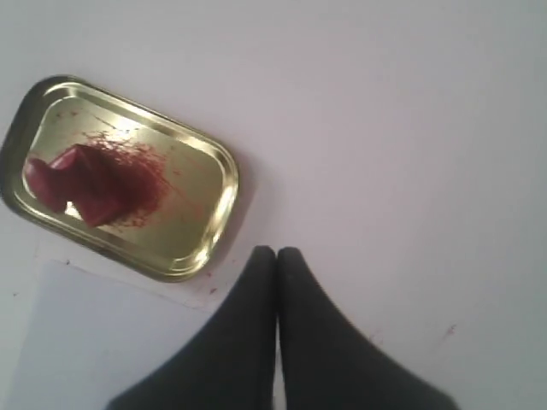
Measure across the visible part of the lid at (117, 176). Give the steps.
True size ≈ 8.4 cm
Edge pixels: (86, 246), (148, 109)
Apparent size = √((148 − 86)² + (246 − 109)²) = 150 px
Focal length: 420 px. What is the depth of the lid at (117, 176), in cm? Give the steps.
Distance = focal length × true size / apparent size = 420 × 8.4 / 150 = 23.5 cm
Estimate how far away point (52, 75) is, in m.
0.247
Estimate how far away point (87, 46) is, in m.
0.247
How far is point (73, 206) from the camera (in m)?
0.233
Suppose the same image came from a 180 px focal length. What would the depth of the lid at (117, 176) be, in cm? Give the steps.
Distance = focal length × true size / apparent size = 180 × 8.4 / 150 = 10.1 cm
